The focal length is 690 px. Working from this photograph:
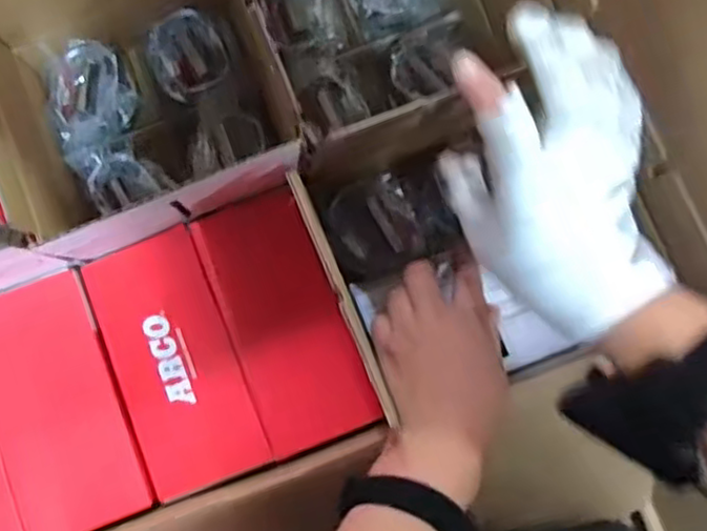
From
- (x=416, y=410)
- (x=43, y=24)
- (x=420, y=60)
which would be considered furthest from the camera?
(x=420, y=60)

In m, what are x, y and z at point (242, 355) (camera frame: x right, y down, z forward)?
(-0.079, 0.063, 0.482)

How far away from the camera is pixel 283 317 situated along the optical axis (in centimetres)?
48.7

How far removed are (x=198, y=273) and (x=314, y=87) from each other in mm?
176

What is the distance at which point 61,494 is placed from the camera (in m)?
0.464

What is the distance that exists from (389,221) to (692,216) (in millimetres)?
204

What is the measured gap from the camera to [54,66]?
1.725 ft

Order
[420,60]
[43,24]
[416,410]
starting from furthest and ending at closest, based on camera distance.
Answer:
1. [420,60]
2. [43,24]
3. [416,410]

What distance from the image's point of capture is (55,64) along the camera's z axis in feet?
1.726

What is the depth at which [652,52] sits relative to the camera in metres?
0.392

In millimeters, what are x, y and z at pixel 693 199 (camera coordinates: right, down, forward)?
(183, -37, 406)

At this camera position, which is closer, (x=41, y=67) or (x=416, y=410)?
(x=416, y=410)

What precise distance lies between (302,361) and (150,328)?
0.110 m

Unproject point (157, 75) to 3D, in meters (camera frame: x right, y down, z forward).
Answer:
(-0.163, -0.158, 0.548)

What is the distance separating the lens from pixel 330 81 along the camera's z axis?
546 millimetres

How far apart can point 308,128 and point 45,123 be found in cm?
20.8

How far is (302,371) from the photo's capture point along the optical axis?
48.6 cm

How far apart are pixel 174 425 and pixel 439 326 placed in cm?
19.4

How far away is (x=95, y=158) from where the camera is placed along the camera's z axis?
1.692ft

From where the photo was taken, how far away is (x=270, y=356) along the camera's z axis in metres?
0.484

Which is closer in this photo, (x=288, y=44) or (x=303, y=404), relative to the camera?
(x=303, y=404)

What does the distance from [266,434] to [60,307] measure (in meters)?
0.173

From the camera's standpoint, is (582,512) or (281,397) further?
(582,512)
